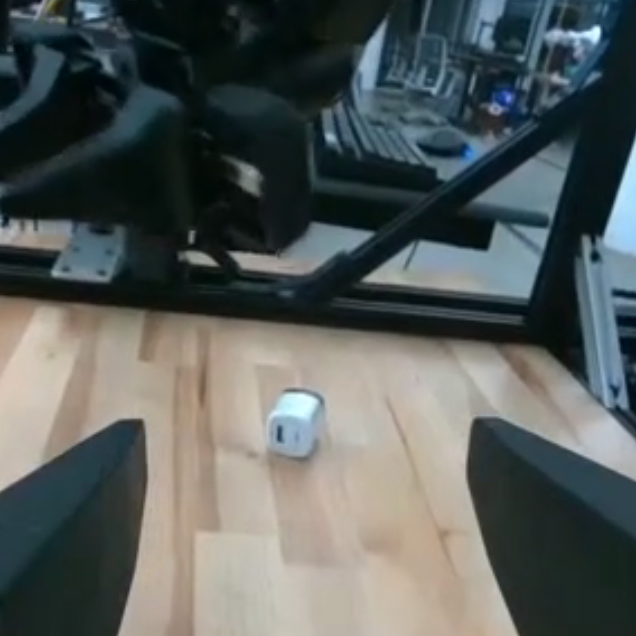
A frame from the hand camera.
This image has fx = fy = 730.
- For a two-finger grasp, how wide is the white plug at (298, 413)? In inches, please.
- Around 1.4 inches.
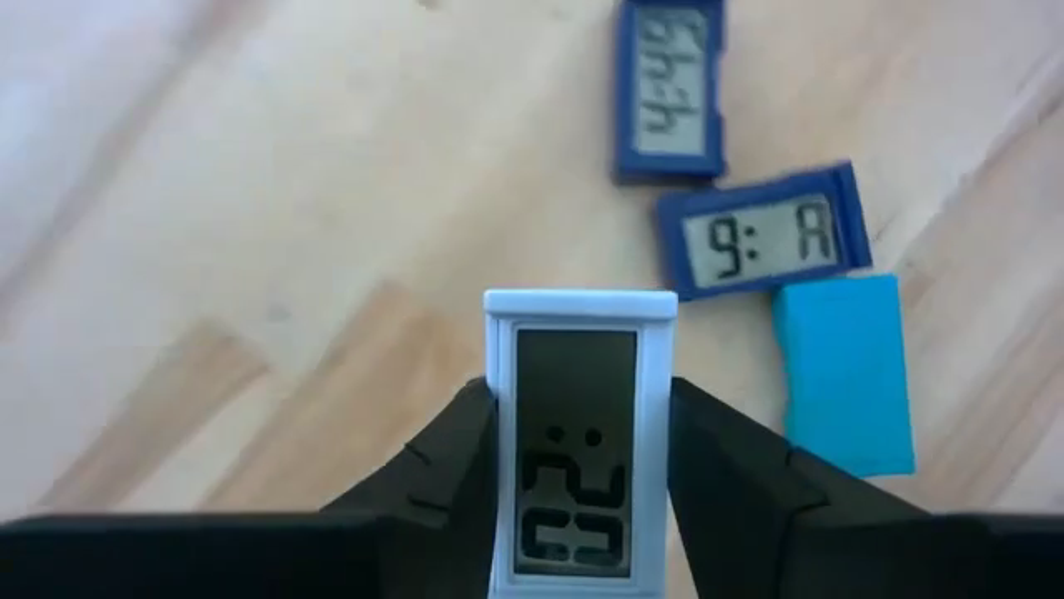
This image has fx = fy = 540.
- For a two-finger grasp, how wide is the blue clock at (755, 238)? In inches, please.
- Around 1.3 inches.
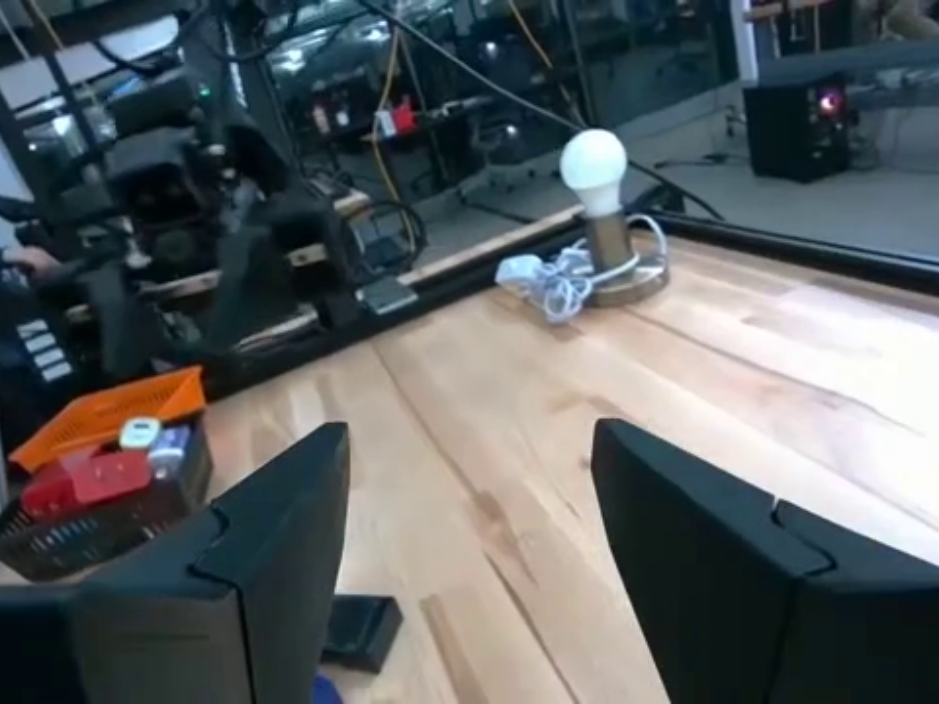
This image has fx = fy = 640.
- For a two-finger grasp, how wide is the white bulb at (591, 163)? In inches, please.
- Around 2.2 inches.
